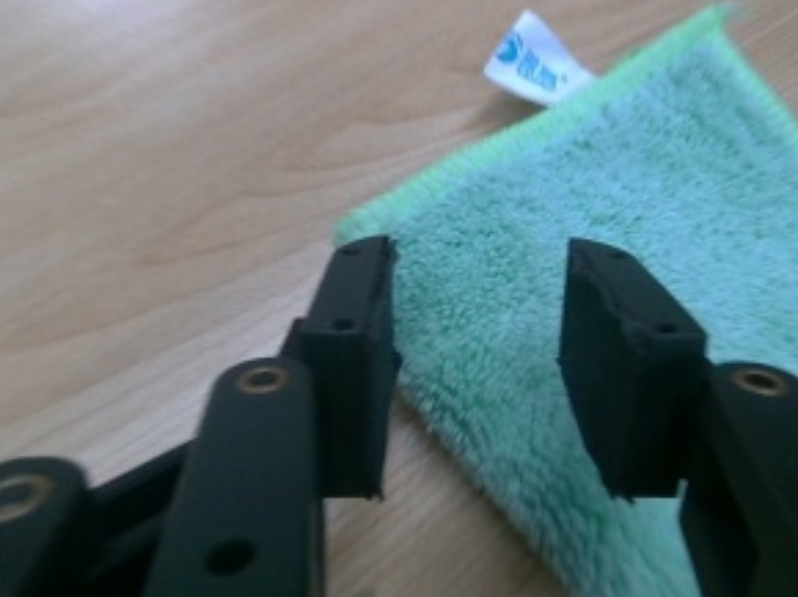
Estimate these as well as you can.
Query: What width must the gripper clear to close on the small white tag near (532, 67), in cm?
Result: It measures about 2.1 cm.
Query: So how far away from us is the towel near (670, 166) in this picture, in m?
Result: Approximately 0.146 m.
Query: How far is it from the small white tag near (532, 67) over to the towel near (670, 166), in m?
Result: Somewhere around 0.042 m.
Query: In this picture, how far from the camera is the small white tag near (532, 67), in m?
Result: I'd say 0.147 m.
